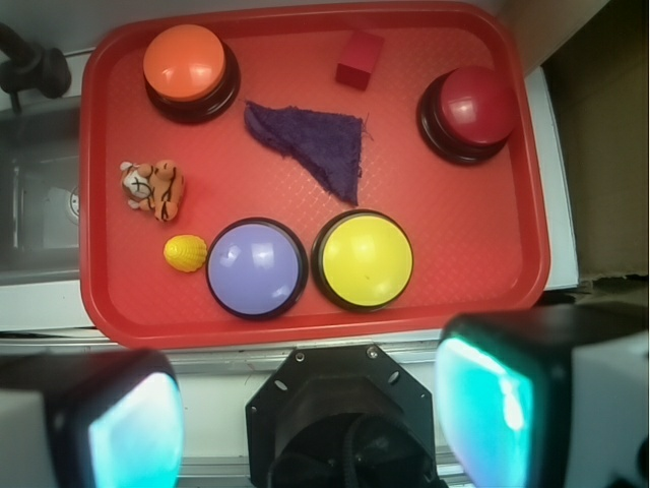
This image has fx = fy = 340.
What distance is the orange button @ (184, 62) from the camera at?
27.2 cm

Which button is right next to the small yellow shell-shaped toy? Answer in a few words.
the purple button

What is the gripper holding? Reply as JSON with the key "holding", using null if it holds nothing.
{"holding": null}

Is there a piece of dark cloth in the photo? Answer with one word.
Yes

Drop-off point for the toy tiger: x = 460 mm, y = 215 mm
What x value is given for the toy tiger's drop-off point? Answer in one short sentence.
The x value given is 460 mm.

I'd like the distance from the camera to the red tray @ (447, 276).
29.8 cm

